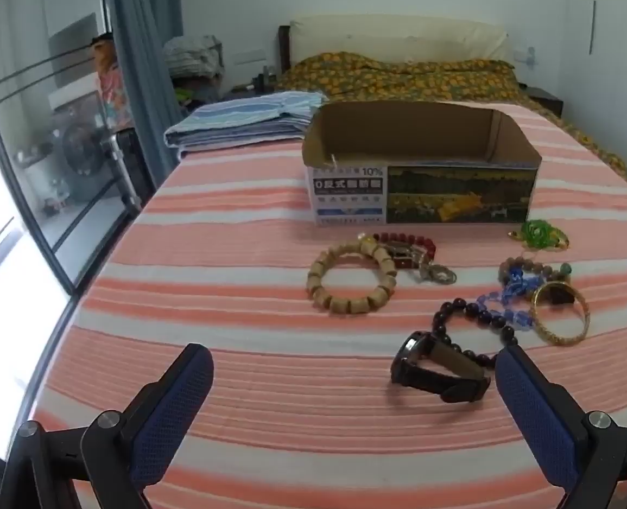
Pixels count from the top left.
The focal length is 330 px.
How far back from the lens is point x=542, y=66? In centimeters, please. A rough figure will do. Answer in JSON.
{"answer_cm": 204}

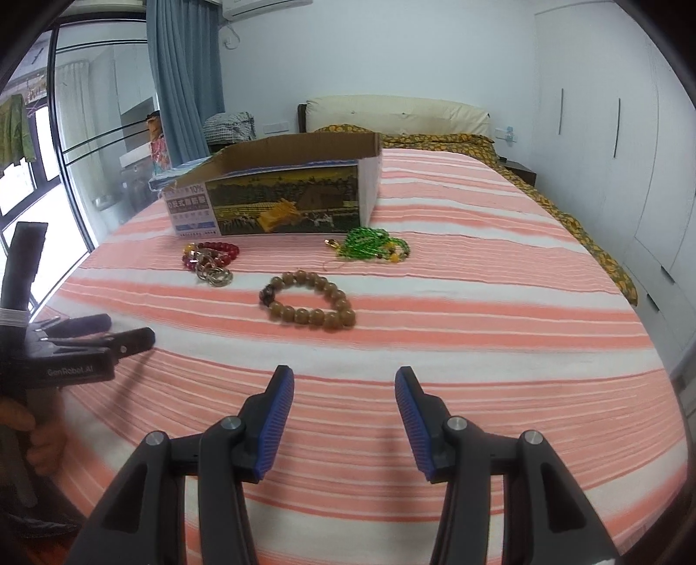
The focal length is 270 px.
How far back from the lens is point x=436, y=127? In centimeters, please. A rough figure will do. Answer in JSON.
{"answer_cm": 186}

